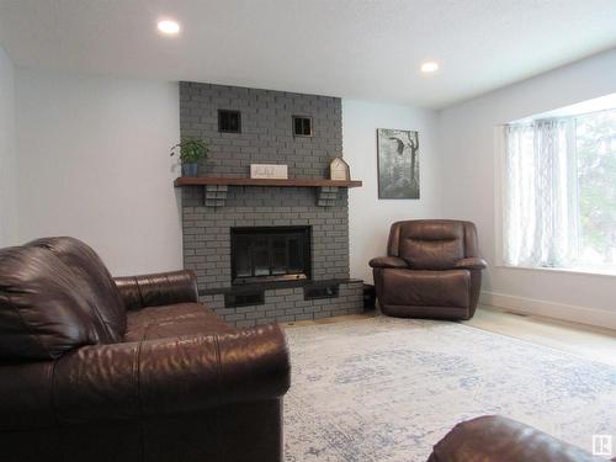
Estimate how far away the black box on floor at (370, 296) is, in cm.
443.4
